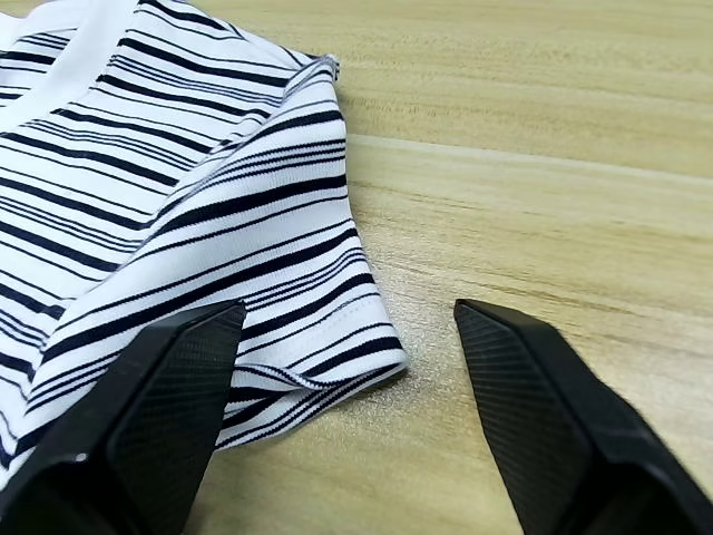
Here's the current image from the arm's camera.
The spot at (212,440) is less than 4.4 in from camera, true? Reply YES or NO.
YES.

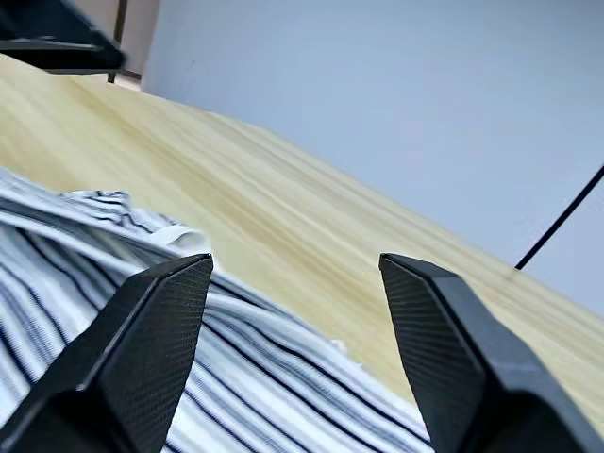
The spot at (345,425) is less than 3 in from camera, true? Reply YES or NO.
NO.

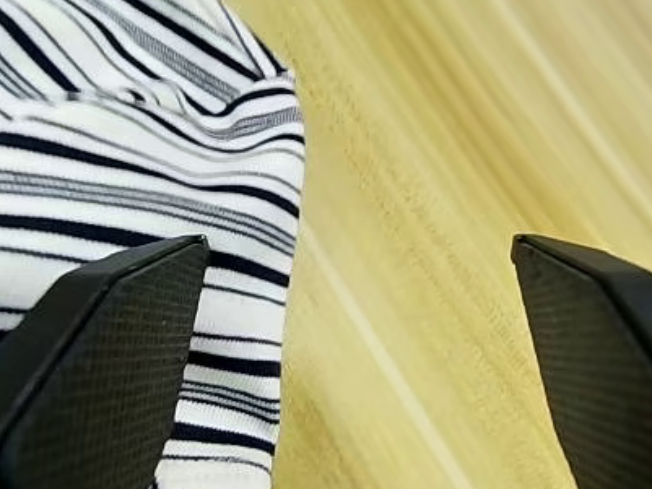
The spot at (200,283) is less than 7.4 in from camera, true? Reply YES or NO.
YES.

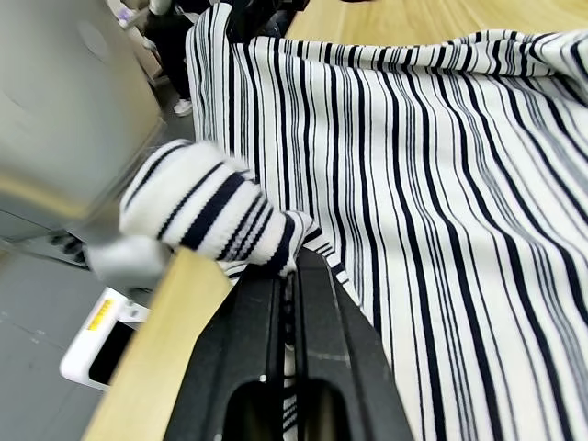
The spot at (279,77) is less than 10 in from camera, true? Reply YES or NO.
YES.

